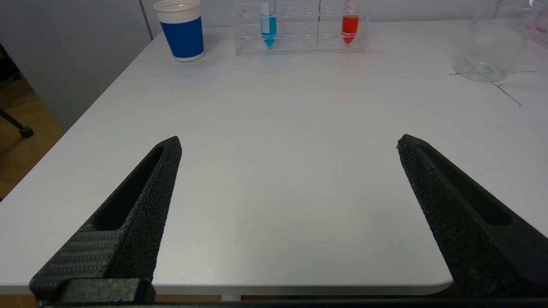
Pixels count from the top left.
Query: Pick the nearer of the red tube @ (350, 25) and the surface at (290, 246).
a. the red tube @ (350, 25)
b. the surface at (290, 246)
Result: b
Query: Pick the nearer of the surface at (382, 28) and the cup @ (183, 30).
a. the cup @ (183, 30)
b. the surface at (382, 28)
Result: a
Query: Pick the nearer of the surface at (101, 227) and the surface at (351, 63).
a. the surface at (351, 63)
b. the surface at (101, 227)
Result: b
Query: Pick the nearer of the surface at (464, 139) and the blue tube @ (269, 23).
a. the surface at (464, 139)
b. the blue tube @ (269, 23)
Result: a
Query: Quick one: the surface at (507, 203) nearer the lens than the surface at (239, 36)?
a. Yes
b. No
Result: a
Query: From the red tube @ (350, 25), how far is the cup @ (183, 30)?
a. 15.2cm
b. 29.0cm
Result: b
